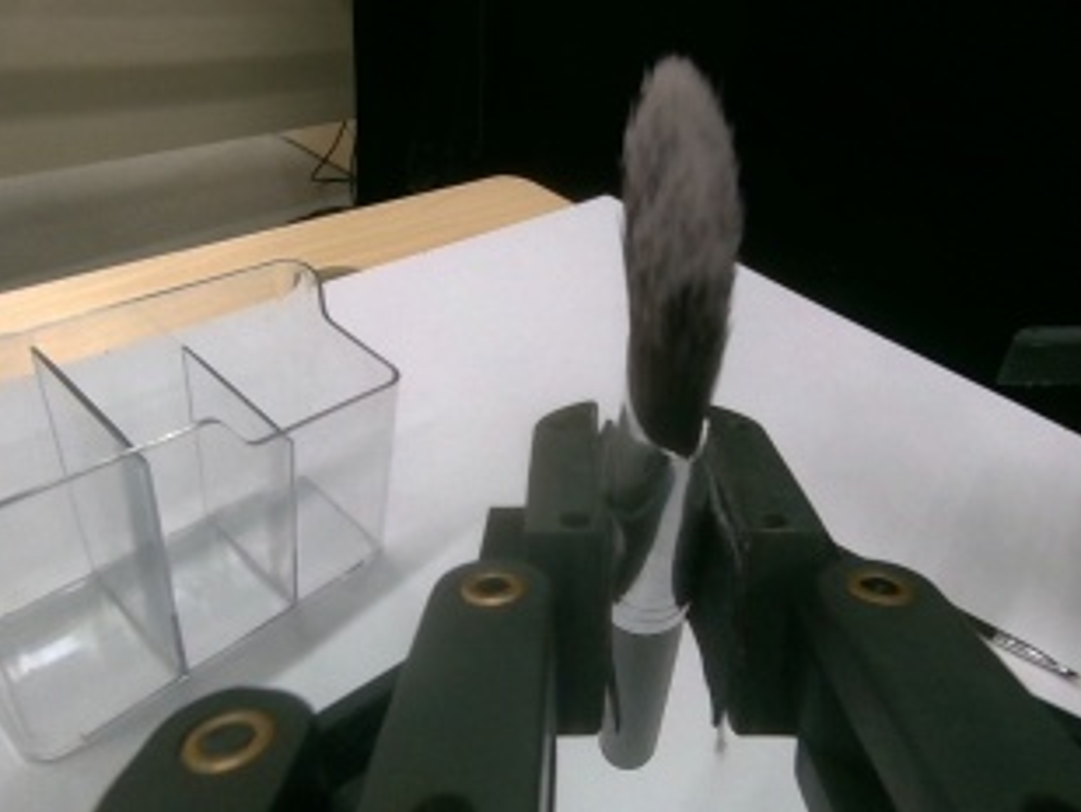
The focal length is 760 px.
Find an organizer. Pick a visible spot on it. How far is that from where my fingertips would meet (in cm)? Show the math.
Where the fingertips would meet: at (636, 470), depth ≈ 11.4 cm
Organizer: at (124, 460), depth ≈ 17.8 cm
Ahead = object depth − fingertip depth = 17.8 − 11.4 = 6.4 cm
Right of the fingertips ≈ -11.5 cm
Down from the fingertips ≈ 0.2 cm
Distance = √(ahead² + right² + down²) = √(6.4² + (-11.5)² + 0.2²) = 13.2 cm
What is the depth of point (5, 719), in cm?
20.9
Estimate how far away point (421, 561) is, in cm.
29.8
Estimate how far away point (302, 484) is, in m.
0.23
